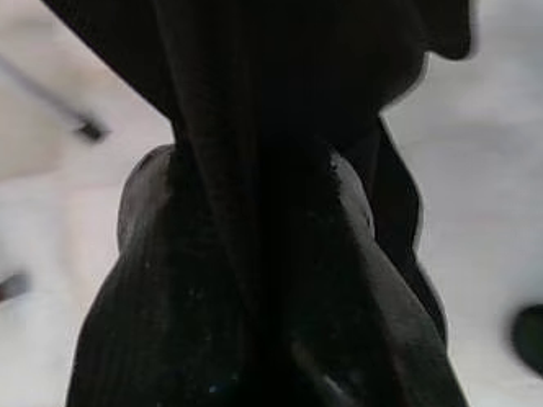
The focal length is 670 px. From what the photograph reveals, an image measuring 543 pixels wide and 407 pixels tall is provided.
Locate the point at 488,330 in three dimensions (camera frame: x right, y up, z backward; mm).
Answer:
(214, -125, -714)

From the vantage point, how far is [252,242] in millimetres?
64

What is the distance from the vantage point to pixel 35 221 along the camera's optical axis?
819 mm

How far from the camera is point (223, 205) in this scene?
6.4cm

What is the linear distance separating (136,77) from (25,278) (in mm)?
796

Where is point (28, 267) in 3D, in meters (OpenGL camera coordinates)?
(-0.304, -0.081, -0.818)

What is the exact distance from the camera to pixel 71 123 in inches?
30.67

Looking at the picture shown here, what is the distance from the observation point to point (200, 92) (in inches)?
2.41

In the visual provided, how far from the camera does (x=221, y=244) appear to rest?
63 mm

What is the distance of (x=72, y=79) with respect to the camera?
2.696 ft

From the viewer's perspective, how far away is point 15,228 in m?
0.824

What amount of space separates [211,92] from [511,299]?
0.702 m

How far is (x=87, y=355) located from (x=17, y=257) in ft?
2.703

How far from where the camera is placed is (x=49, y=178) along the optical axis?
0.819 metres

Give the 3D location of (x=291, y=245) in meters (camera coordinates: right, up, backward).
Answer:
(0.002, -0.004, -0.065)

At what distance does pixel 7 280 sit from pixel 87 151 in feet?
0.613
